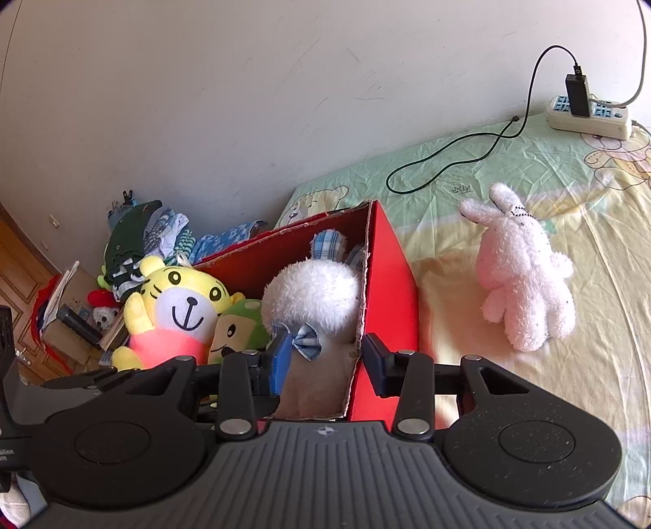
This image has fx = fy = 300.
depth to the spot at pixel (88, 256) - 134.9 centimeters
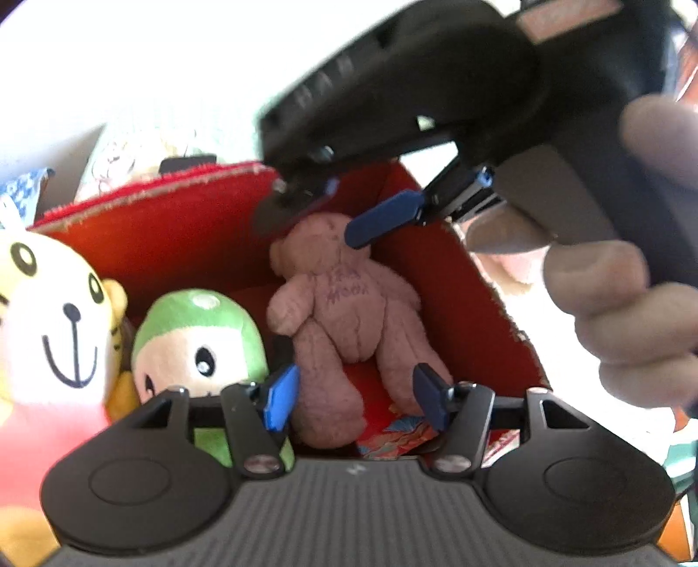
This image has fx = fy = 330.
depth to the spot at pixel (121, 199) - 13.9 centimeters
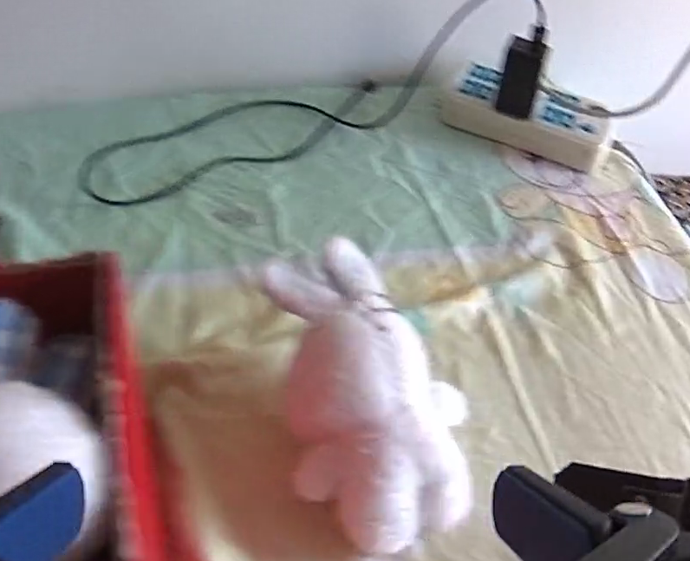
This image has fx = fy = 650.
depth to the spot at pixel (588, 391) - 39.5 centimeters
